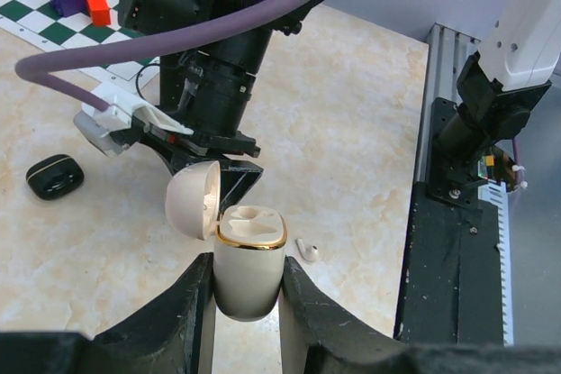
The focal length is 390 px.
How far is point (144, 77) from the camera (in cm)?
52.5
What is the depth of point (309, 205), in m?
0.471
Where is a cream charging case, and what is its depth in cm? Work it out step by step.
Pixel: (248, 230)
Edges: (193, 165), (274, 303)
Apparent size = √((274 - 193)² + (303 - 165)²) = 160 px
True size ≈ 4.9 cm
Distance from the camera = focal length × true size / apparent size = 390 × 4.9 / 160 = 11.9 cm
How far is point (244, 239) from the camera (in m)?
0.113
